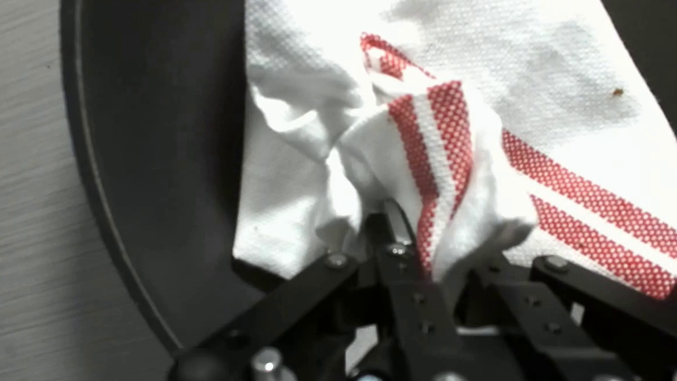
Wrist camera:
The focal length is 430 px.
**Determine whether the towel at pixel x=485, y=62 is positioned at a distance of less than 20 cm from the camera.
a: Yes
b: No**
a

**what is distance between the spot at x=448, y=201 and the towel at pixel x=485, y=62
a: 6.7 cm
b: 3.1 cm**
a

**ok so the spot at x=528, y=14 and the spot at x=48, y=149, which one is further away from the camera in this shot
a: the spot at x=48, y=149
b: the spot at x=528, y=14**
a

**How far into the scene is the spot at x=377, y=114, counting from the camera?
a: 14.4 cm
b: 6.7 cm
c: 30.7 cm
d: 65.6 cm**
a

